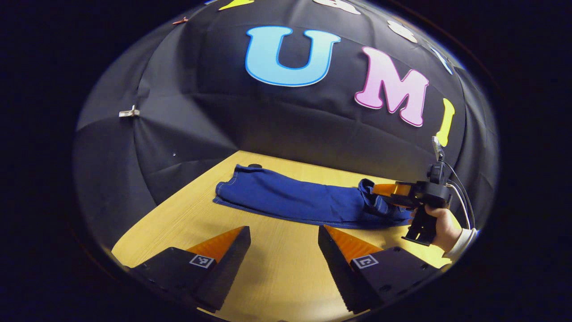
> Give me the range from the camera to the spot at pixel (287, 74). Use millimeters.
Around 388 mm.
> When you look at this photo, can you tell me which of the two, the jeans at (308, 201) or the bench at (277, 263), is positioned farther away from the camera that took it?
The jeans.
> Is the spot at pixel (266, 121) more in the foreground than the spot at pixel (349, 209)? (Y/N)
N.
